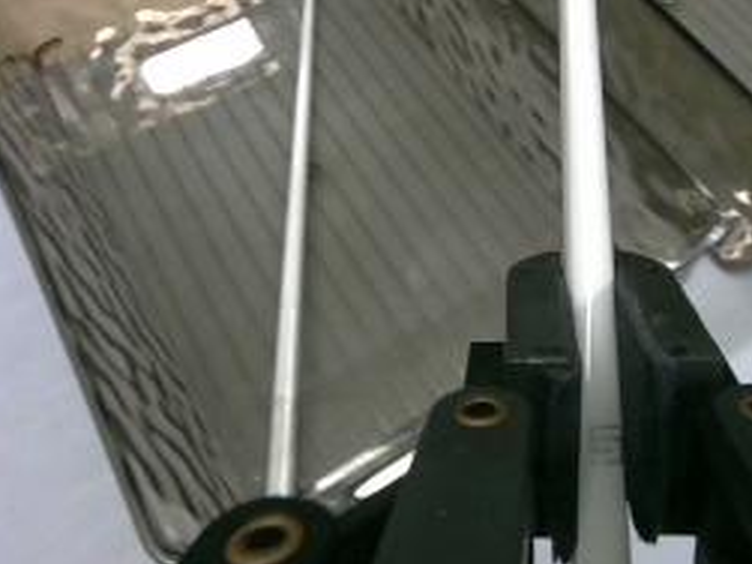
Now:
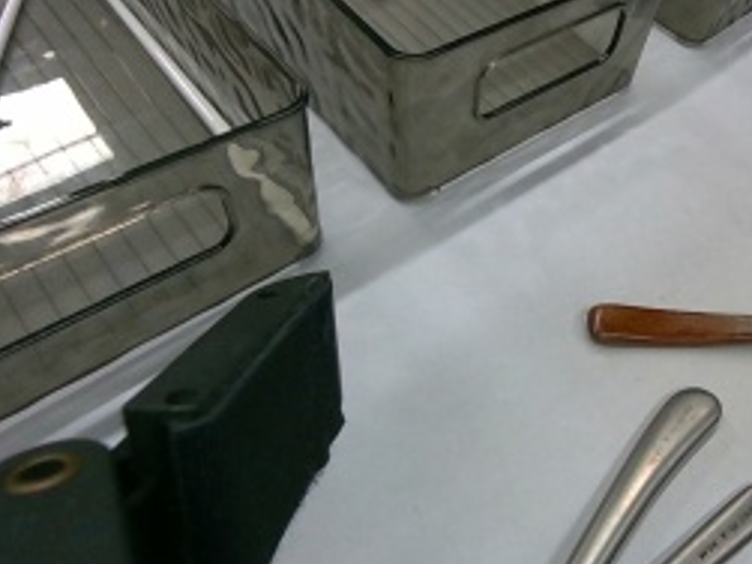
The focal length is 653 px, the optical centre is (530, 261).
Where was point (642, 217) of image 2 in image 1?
out of view
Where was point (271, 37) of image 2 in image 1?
hidden
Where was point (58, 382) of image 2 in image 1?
hidden
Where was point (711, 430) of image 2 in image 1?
out of view
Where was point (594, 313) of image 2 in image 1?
out of view
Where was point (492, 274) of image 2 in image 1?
out of view
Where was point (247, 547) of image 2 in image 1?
on the gripper
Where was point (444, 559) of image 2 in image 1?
out of view
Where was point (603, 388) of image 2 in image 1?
out of view
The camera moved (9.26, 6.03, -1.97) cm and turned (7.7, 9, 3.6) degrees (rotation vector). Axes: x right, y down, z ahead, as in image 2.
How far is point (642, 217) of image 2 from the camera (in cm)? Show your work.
Same point in image 1: out of view, so can't triangulate
Depth by eye ≈ 29.4 cm
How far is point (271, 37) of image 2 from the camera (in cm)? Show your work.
Same point in image 1: hidden, so can't triangulate
Depth by eye ≈ 29.6 cm
